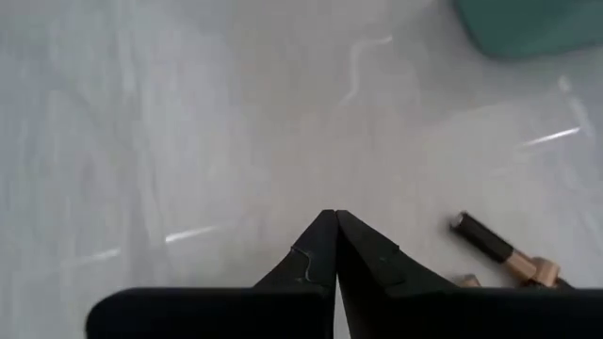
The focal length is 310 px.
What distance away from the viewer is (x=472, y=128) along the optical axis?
20.7cm

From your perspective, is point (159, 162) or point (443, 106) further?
point (443, 106)

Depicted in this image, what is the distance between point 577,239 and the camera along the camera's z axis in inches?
7.49

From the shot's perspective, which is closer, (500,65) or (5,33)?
(5,33)

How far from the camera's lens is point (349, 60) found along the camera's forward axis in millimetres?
211

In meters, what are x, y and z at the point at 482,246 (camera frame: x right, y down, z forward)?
(0.100, 0.042, 0.170)

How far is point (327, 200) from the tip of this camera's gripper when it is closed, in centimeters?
6.8

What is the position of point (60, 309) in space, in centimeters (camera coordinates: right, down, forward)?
(-11.5, 6.5, 14.3)

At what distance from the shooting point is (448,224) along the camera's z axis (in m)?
0.182

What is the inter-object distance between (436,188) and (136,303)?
7.26 inches

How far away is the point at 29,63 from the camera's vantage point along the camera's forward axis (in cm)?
18.0

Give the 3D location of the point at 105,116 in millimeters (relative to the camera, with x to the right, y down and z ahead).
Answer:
(-116, -32, 176)

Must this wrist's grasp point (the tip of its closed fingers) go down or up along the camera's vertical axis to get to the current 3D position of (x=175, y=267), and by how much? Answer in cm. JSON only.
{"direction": "down", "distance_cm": 3.1}

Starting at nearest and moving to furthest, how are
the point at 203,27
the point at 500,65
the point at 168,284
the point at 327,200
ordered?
the point at 168,284 → the point at 327,200 → the point at 203,27 → the point at 500,65

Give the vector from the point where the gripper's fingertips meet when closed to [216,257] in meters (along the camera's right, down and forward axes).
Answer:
(-0.057, 0.026, 0.050)

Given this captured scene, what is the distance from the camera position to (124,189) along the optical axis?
0.164 meters

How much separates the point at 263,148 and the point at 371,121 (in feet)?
0.238

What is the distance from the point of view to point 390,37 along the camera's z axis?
0.223 m

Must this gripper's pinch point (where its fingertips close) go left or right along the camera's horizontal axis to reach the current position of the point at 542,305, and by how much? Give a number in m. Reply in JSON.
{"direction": "right", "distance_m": 0.017}

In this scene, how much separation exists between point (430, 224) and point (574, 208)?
0.337 feet

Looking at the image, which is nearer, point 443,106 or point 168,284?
point 168,284

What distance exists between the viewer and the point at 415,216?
0.595 ft

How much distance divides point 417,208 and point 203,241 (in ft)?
0.409

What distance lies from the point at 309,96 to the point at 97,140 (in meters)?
0.127

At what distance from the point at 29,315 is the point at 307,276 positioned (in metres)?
0.158

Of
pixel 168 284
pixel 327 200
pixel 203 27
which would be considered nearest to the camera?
pixel 168 284

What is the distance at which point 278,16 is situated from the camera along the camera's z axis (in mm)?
216
